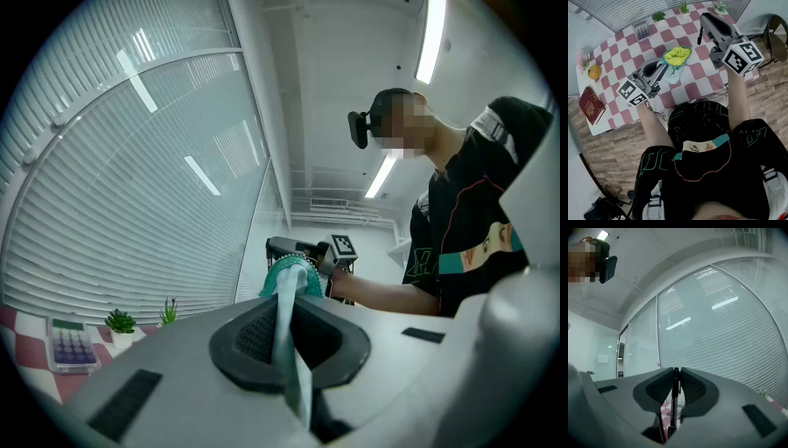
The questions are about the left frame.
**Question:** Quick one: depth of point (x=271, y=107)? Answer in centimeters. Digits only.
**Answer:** 123

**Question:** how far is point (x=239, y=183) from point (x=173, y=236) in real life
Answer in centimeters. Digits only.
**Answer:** 57

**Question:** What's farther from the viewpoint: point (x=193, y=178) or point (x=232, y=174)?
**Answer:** point (x=232, y=174)

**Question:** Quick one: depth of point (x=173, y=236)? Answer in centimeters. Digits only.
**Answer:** 42

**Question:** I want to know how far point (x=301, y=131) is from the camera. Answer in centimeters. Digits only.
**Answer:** 204

